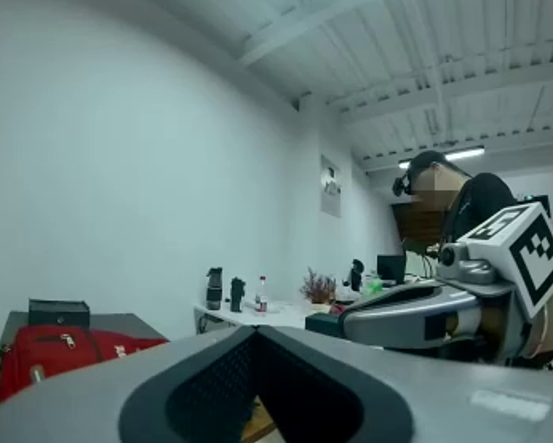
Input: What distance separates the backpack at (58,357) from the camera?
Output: ~30 centimetres.
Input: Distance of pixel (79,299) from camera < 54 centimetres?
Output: No.
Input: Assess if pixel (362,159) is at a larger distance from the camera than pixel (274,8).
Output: Yes.
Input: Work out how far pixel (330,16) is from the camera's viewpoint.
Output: ~137 centimetres.
